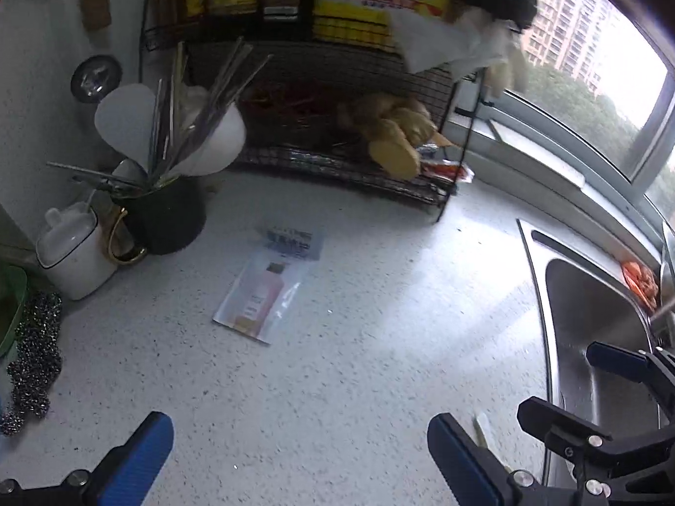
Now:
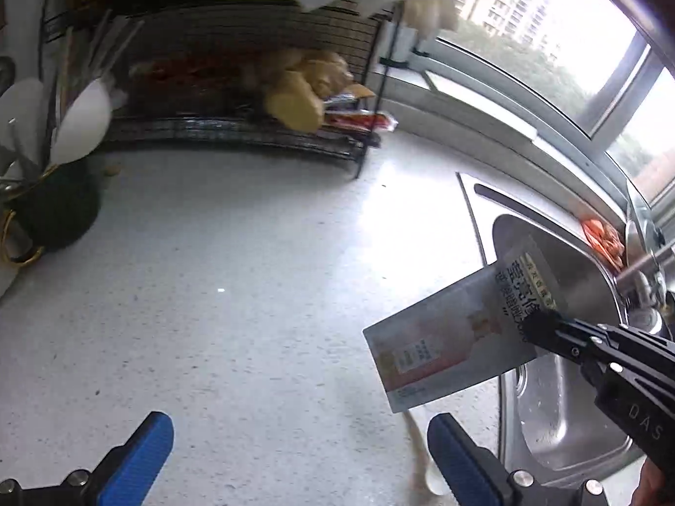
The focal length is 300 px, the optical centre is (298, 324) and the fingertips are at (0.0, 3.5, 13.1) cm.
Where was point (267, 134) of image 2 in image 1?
[364, 175]
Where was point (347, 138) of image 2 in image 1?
[430, 185]
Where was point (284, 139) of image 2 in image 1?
[379, 181]
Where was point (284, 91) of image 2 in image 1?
[384, 139]
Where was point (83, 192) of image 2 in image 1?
[190, 204]
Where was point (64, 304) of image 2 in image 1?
[155, 306]
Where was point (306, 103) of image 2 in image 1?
[406, 153]
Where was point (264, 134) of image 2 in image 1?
[361, 174]
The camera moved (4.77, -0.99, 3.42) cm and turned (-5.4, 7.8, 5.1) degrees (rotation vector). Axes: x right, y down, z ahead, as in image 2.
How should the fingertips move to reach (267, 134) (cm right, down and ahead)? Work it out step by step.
Same point in image 1: (364, 175)
Lens distortion: too large to triangulate
Depth ~ 25.4 cm
Right of the camera ~ -3.1 cm
Down from the camera ~ -18.9 cm
From the fingertips = (right, down, depth) - fingertips = (-3.1, -18.9, 25.4) - (0.0, 3.5, 13.1) = (-3.1, -22.4, 12.3) cm
Would the fingertips close on that exact spot? no
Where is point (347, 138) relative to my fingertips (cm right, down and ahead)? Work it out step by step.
Same point in image 1: (430, 185)
Lens distortion: too large to triangulate
Depth ~ 25.6 cm
Right of the camera ~ 5.0 cm
Down from the camera ~ -18.7 cm
From the fingertips = (right, down, depth) - fingertips = (5.0, -18.7, 25.6) - (0.0, 3.5, 13.1) = (5.0, -22.2, 12.5) cm
Would the fingertips close on that exact spot? no
